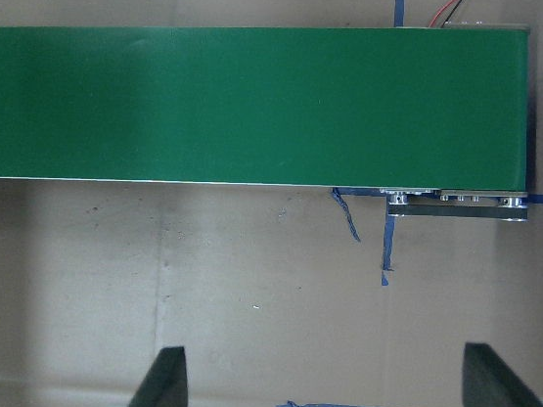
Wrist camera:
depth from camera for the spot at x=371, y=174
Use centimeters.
Roughly 42.0 centimeters.

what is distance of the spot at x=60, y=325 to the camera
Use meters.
Roughly 0.530 meters.

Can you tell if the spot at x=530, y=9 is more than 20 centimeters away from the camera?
Yep.

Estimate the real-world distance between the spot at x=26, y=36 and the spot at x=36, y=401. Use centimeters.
Roughly 40.1 centimeters.

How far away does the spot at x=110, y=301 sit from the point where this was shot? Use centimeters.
Roughly 52.3 centimeters.

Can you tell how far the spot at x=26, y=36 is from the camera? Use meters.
Roughly 0.454 meters.

